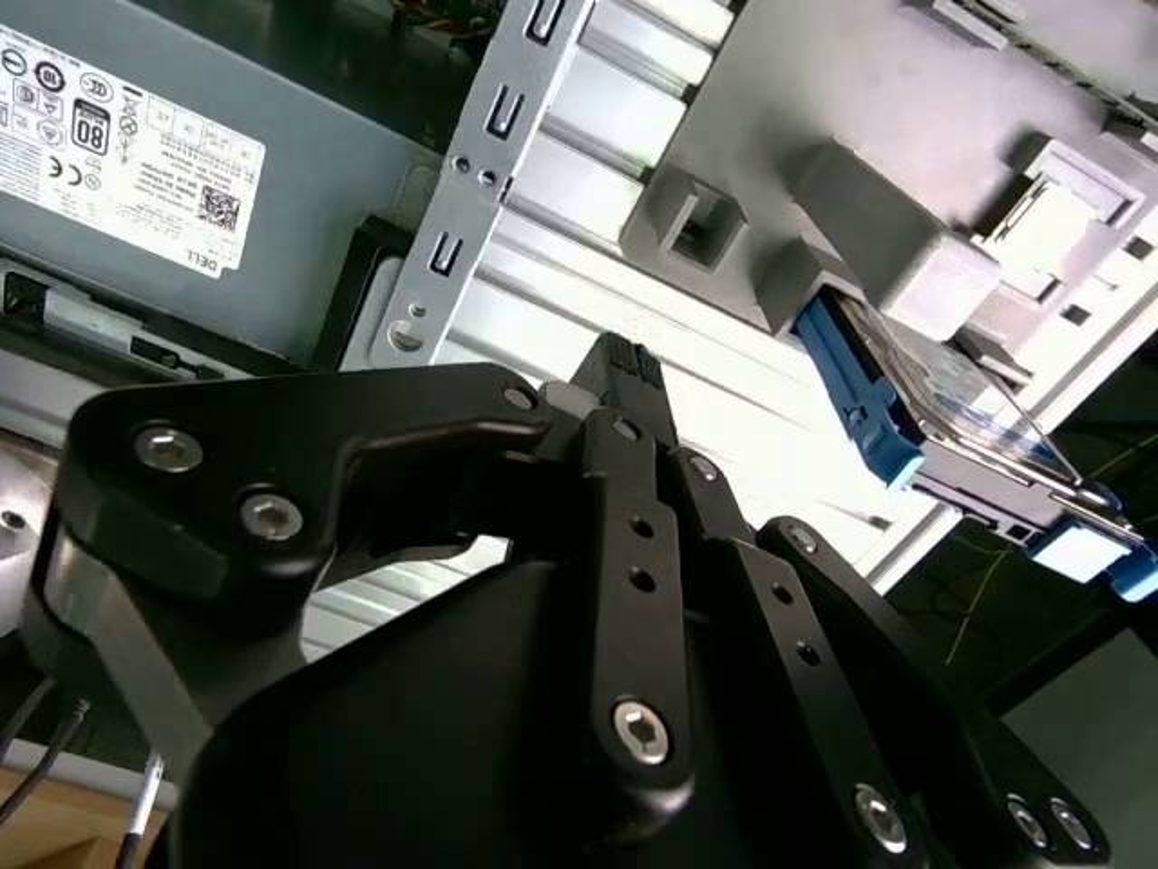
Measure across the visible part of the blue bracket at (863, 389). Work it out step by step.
True size ≈ 2.2 cm
Edge pixels: (834, 405), (886, 378)
Apparent size = √((886 − 834)² + (405 − 378)²) = 59 px
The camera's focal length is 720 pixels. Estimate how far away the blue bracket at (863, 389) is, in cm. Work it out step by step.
Depth = focal length × true size / apparent size = 720 × 2.2 / 59 = 26.8 cm
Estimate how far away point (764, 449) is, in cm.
42.3
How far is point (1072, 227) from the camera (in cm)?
32.7
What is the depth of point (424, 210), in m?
0.190
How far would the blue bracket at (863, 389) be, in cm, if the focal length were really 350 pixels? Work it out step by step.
Depth = focal length × true size / apparent size = 350 × 2.2 / 59 = 13.1 cm
